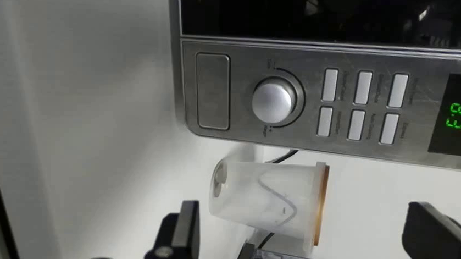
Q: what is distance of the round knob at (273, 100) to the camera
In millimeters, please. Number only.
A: 271
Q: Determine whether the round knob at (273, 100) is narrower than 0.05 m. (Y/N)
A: Y
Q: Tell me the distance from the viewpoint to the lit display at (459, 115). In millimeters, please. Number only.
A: 251
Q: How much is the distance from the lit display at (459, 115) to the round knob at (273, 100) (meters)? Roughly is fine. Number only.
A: 0.12
